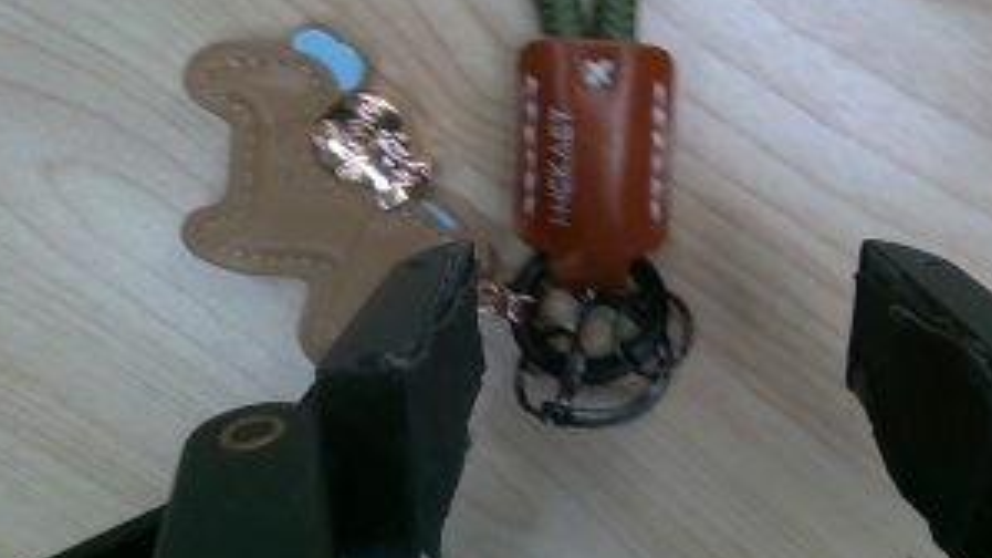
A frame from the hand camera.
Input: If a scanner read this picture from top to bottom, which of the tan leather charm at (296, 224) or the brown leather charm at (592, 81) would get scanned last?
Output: The tan leather charm.
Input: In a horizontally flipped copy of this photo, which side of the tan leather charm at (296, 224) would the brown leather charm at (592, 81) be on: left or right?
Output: Left.
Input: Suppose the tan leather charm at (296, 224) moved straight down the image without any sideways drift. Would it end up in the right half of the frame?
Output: No.
